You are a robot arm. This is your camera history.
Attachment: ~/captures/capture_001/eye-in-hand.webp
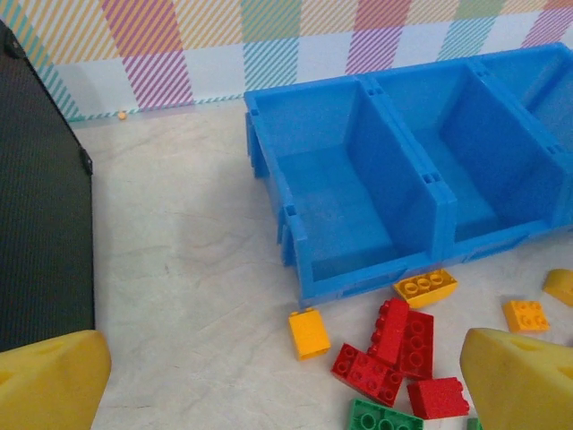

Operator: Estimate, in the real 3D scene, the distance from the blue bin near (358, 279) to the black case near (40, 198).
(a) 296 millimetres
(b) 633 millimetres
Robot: a
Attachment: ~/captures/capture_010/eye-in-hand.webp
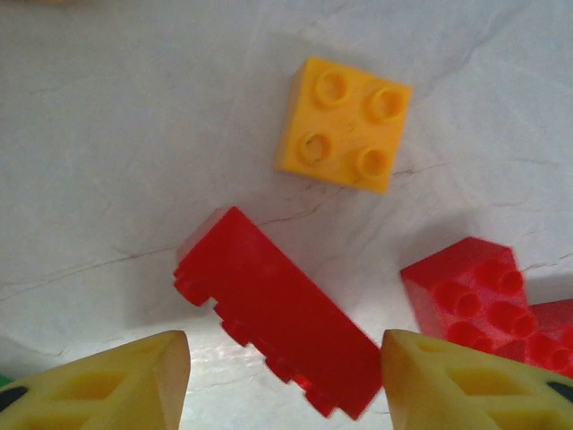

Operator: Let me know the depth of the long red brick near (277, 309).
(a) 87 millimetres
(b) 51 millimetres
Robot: a
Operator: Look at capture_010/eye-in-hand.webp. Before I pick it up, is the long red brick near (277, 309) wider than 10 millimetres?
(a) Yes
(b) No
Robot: a
